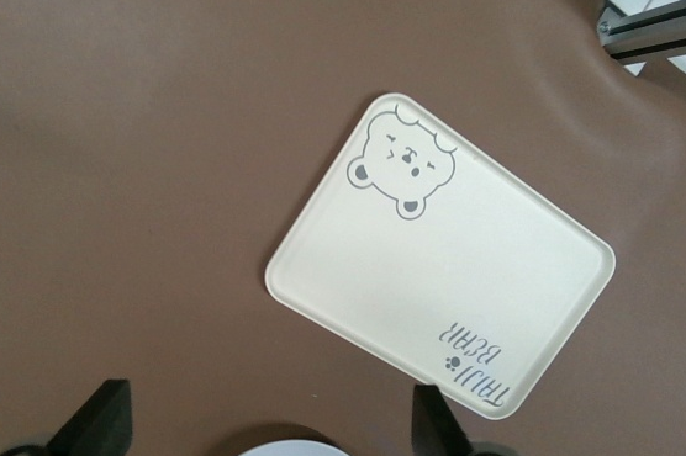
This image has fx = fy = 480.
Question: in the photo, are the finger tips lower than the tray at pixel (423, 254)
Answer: yes

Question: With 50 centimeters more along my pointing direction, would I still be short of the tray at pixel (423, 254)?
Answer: no

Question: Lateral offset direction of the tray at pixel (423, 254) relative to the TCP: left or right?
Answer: right

